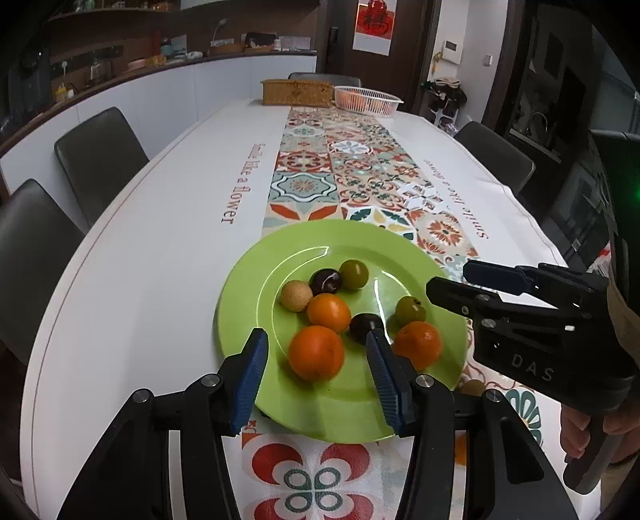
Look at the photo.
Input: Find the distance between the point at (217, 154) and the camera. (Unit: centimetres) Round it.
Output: 42 centimetres
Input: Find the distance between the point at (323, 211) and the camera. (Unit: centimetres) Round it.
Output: 31 centimetres
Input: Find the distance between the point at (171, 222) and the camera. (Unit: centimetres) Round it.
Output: 28 centimetres
